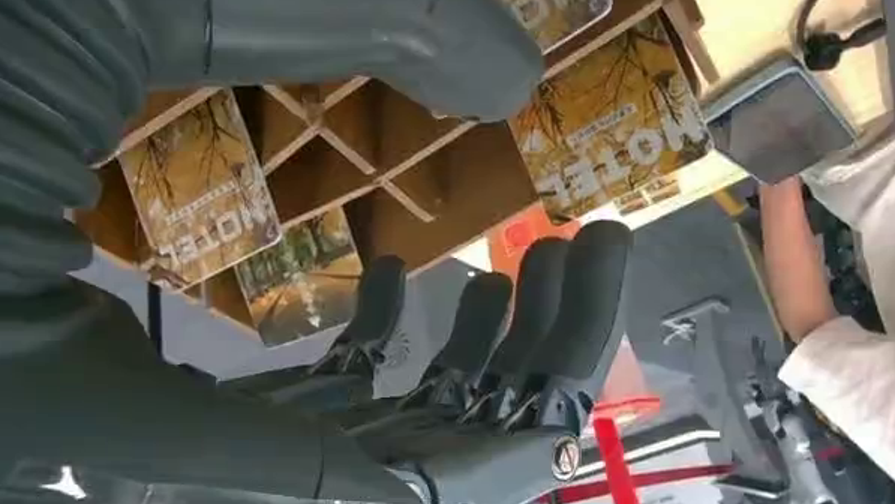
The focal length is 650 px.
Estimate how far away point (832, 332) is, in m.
0.833
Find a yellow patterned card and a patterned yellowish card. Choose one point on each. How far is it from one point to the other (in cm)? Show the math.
Yellow patterned card: at (609, 131), depth ≈ 19.6 cm
Patterned yellowish card: at (194, 173), depth ≈ 21.3 cm
Offset in the image plane ≈ 13.5 cm
Depth offset = 21.3 - 19.6 = 1.7 cm
Distance = √(offset in the image plane² + depth offset²) = √(13.5² + 1.7²) = 13.6 cm
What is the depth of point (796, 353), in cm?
84.1
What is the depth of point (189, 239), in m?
0.215
